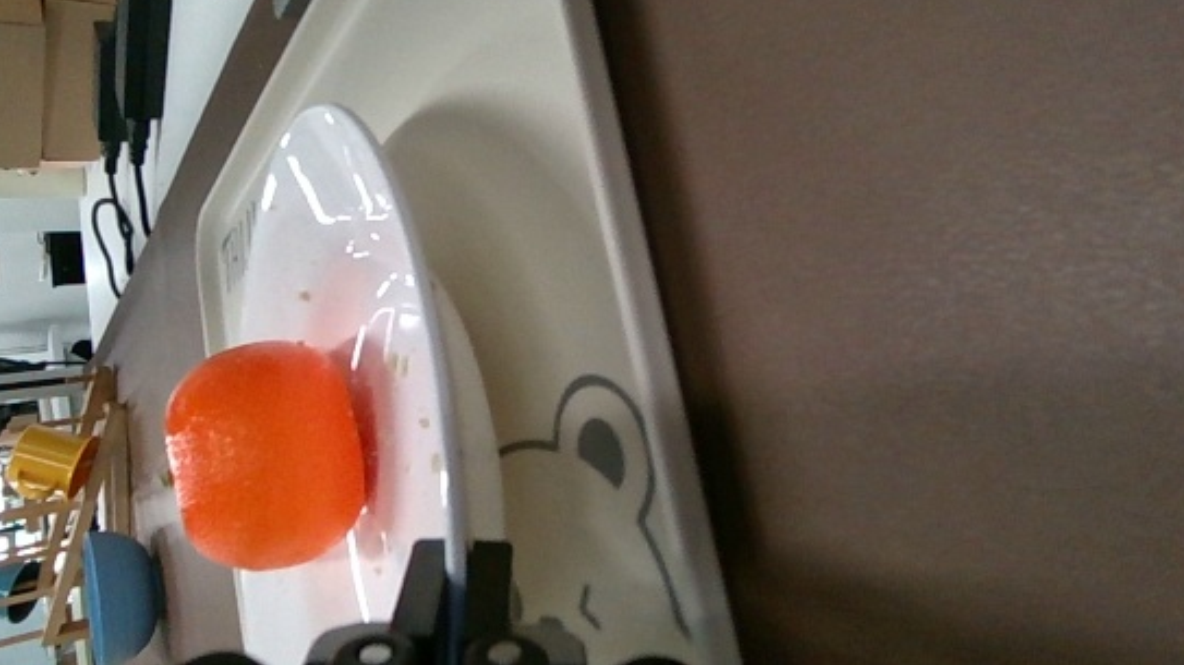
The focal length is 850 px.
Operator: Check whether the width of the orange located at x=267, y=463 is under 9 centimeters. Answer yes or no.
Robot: yes
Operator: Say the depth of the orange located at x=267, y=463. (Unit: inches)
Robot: It's 9.7 inches away.
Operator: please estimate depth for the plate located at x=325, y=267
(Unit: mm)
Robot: Around 261 millimeters.
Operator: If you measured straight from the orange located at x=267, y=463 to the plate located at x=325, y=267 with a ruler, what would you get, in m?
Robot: I get 0.061 meters.
